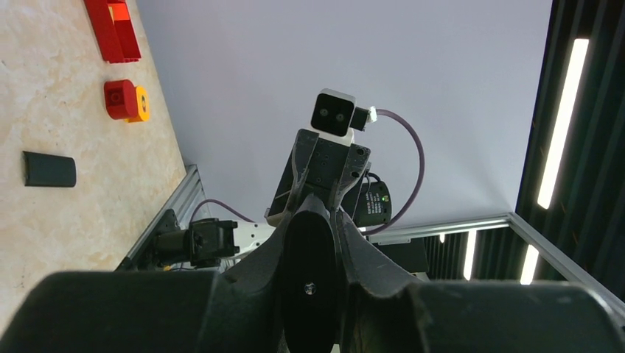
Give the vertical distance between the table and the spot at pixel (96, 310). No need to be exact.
29 centimetres
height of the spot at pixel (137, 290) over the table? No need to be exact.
29 centimetres
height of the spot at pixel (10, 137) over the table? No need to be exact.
0 centimetres
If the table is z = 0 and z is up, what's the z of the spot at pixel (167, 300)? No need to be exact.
30 centimetres
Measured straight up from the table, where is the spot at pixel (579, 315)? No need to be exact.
34 centimetres
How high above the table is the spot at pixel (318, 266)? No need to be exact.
31 centimetres
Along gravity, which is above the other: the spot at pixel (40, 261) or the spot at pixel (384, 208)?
the spot at pixel (384, 208)
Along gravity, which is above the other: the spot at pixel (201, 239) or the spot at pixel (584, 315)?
the spot at pixel (584, 315)
